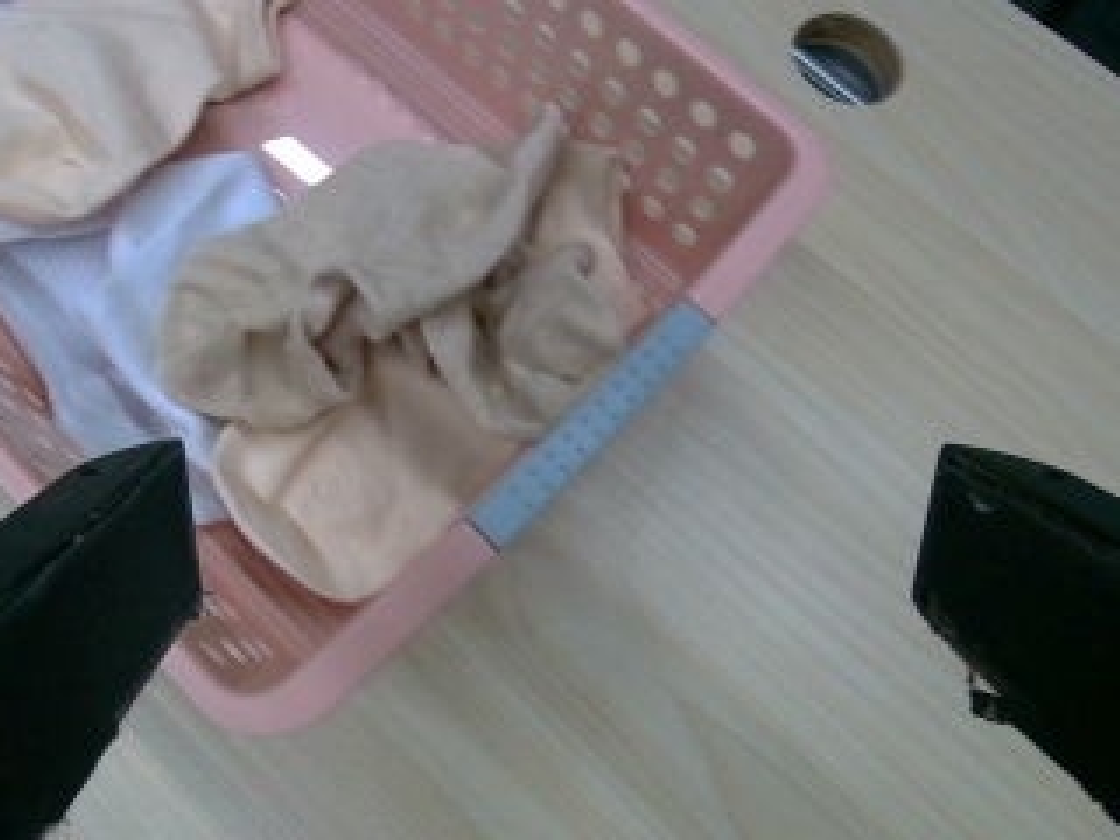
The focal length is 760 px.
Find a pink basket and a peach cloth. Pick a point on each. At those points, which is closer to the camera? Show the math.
Pink basket: at (411, 68), depth ≈ 29.8 cm
Peach cloth: at (446, 257), depth ≈ 22.5 cm
Depths: 22.5 < 29.8
Answer: peach cloth
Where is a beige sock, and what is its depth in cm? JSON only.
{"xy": [89, 75], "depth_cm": 24.5}
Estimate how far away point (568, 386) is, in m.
0.210
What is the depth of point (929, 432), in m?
0.277
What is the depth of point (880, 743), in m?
0.242
